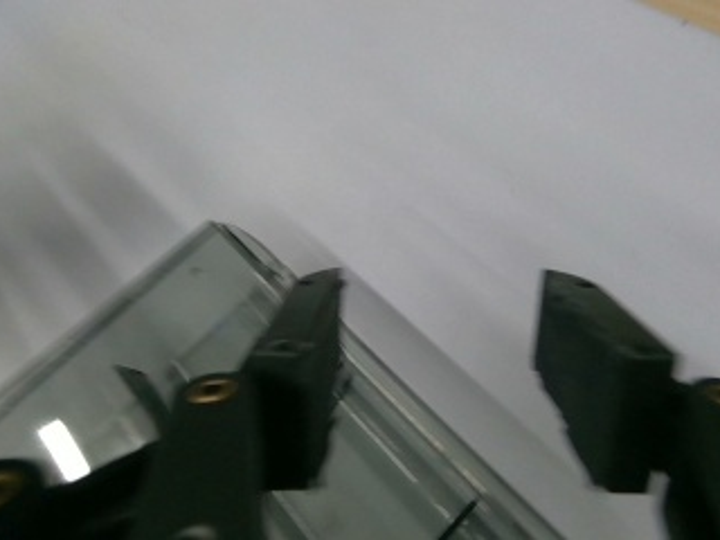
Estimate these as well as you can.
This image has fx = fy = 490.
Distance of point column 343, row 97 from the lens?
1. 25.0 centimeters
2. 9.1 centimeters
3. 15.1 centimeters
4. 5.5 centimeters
1.
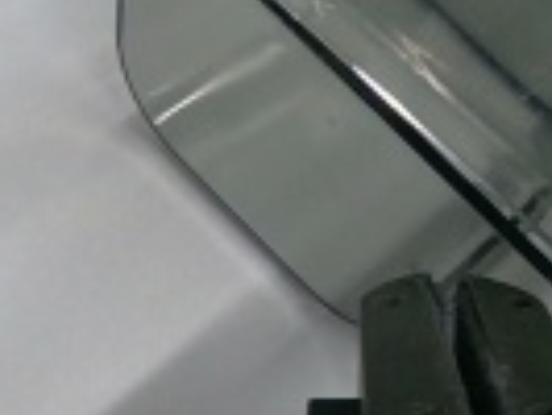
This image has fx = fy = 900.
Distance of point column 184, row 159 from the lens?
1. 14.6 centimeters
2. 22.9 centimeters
1.
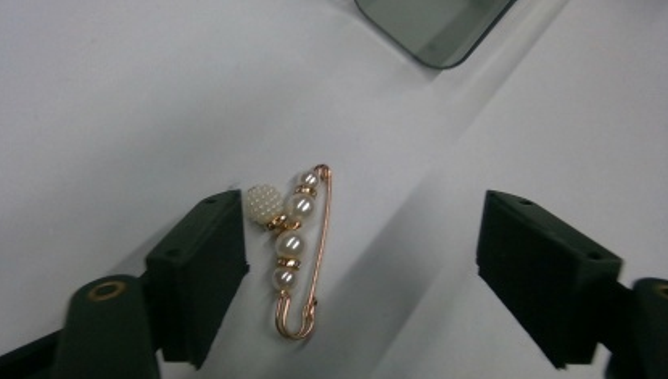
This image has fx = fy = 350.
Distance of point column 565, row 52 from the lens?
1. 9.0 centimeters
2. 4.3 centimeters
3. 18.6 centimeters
3.
